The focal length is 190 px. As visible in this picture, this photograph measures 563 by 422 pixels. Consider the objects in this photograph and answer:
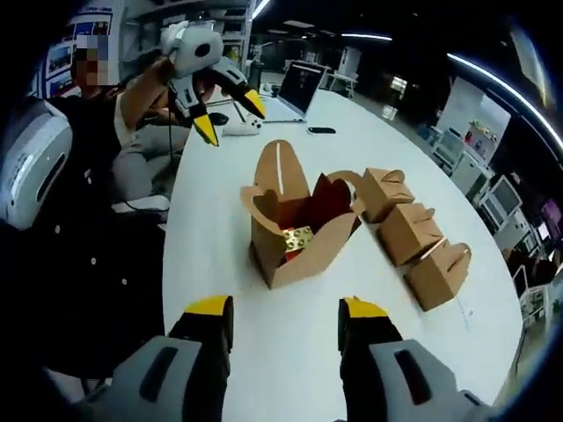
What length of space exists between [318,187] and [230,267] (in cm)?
18.2

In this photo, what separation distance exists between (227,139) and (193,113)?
35.3 centimetres

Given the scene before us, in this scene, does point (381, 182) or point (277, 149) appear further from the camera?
point (381, 182)

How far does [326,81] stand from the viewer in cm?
480.2

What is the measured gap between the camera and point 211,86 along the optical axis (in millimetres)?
237

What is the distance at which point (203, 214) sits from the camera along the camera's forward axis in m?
0.334

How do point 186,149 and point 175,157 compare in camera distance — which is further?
point 175,157

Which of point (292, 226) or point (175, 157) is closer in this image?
point (292, 226)

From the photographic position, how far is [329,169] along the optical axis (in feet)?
1.629

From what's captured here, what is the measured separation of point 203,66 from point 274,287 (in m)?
0.350

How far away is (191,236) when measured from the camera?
0.976 ft

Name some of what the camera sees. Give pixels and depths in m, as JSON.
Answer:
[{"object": "laptop", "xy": [295, 92], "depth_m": 0.735}, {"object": "dark phone", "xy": [322, 131], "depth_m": 0.654}]

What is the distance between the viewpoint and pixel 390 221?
0.327 metres

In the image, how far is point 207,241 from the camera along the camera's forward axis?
0.975ft

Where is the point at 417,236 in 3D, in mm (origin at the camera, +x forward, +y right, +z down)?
(262, 228, 41)

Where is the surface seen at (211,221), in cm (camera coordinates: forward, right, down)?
(32.7, -13.8, 1.6)

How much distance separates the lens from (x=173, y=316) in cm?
20.1

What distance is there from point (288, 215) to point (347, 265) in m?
0.137
